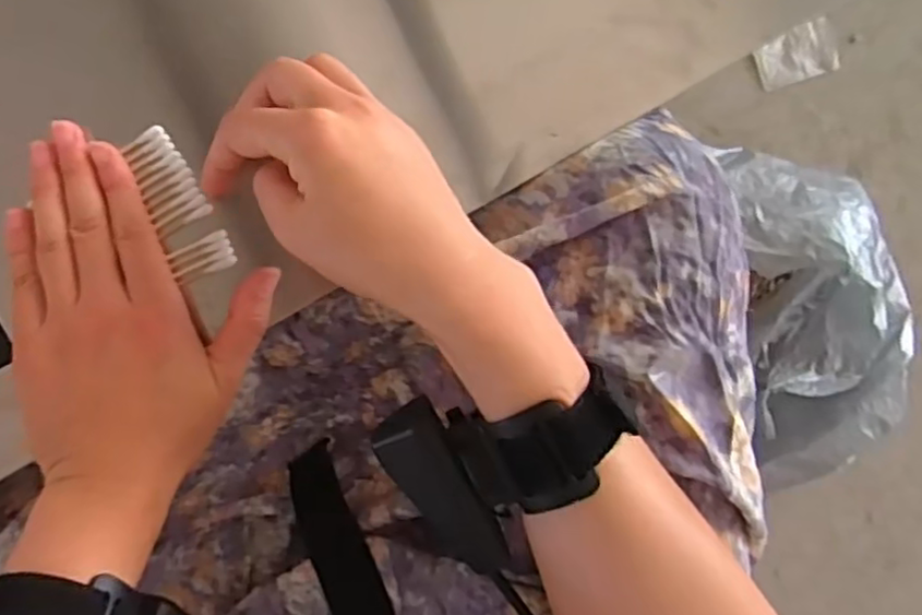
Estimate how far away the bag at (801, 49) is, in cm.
88.0
